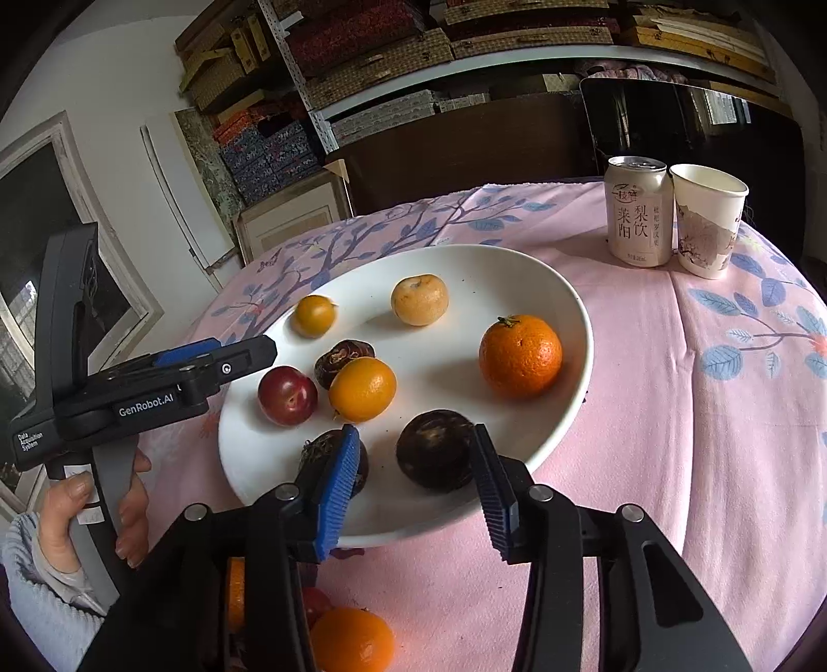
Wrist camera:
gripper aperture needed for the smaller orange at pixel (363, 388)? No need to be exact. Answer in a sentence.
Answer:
I'd estimate 4 centimeters.
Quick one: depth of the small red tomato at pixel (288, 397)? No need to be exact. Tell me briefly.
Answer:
Somewhere near 19 centimeters.
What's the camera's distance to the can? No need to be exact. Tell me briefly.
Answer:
About 17 centimeters from the camera.
